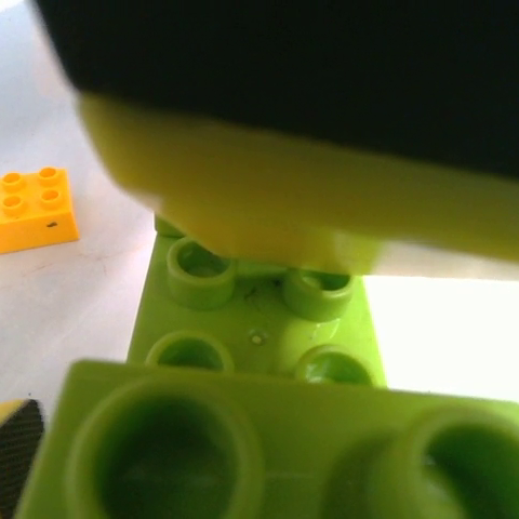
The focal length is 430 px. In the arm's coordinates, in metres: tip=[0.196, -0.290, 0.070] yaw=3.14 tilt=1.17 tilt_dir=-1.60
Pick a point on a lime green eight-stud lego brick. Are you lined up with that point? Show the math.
Lime green eight-stud lego brick: pixel (220, 314)
Going straight down, the gripper lands at: (221, 417)
Error right in the image ≈ -0.001 m
Error up in the image ≈ 0.018 m
Image right, in the arm's axes = (cos(yaw), sin(yaw)) = (cos(3.14), sin(3.14)) = (-1.000, 0.002)
Image up, in the arm's axes = (-sin(yaw), cos(yaw)) = (-0.002, -1.000)
Move = error right × image right + error up × image up = -0.001 × (-1.000, 0.002) + 0.018 × (-0.002, -1.000) = (0.001, -0.018) m
New position = tip + move = (0.196, -0.290) + (0.001, -0.018) = (0.197, -0.308) m
Distance to move = √(0.001² + (-0.018)²) = 0.018 m
Lined up (within 0.02 m)? 0.018 < 0.02, so yes
